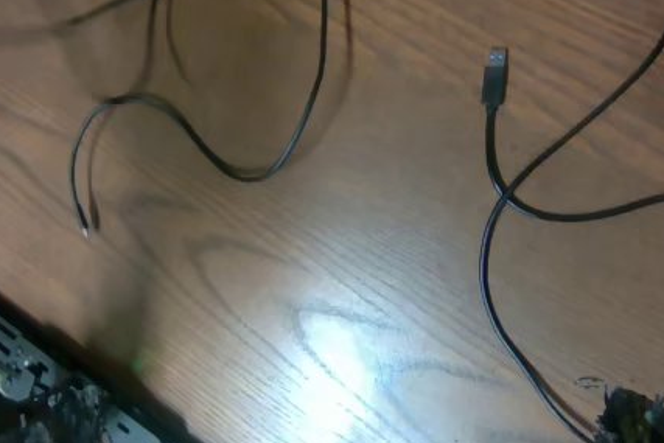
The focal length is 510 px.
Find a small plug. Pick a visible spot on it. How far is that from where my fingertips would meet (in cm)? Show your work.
Where the fingertips would meet: at (334, 442), depth ≈ 9.5 cm
Small plug: at (498, 67), depth ≈ 36.7 cm
Forward = object depth - fingertip depth = 36.7 - 9.5 = 27.2 cm
Right of the fingertips ≈ 11.9 cm
Down from the fingertips ≈ -17.3 cm
Distance = √(forward² + right² + down²) = √(27.2² + 11.9² + (-17.3)²) = 34.4 cm
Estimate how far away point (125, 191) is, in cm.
49.0
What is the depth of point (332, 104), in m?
0.416
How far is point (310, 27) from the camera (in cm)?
41.7
